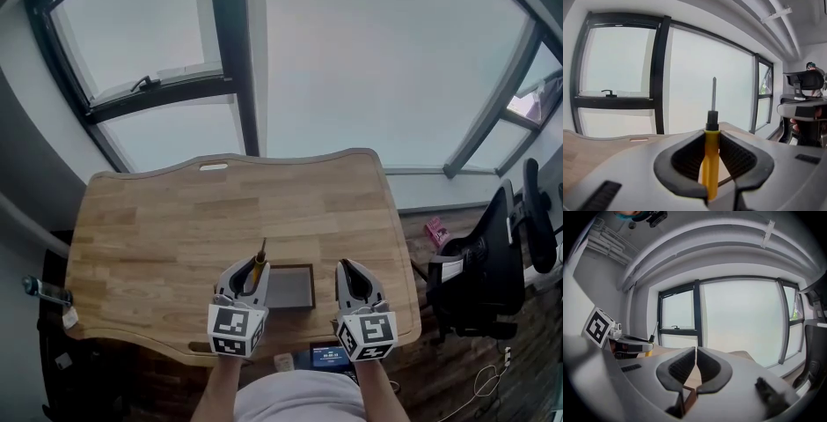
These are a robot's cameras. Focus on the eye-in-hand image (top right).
Query: Distance of point column 711, row 14 relative to the screwdriver at column 710, row 160, in meters?
Result: approximately 1.04m
Query: Distance of point column 708, row 9 relative to point column 689, row 89, in meters?
Result: approximately 0.86m
Query: Distance of point column 779, row 23 relative to point column 777, row 15, in meters?
Result: approximately 0.34m
Query: Distance of point column 788, row 43 relative to point column 772, row 40, in meters?
Result: approximately 0.38m
Query: Depth reading at the screwdriver at column 710, row 160, in meters?
Result: approximately 0.11m
Query: hey which is further back, point column 711, row 14 or point column 772, row 40
Result: point column 772, row 40
